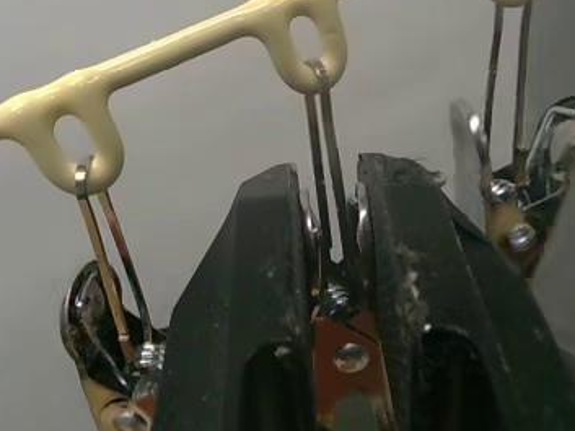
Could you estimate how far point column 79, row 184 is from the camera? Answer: 0.111 metres
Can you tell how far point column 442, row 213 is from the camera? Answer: 0.080 metres
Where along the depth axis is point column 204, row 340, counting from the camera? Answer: 0.069 metres
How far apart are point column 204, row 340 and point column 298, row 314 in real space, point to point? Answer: 0.010 metres
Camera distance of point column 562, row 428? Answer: 0.062 metres
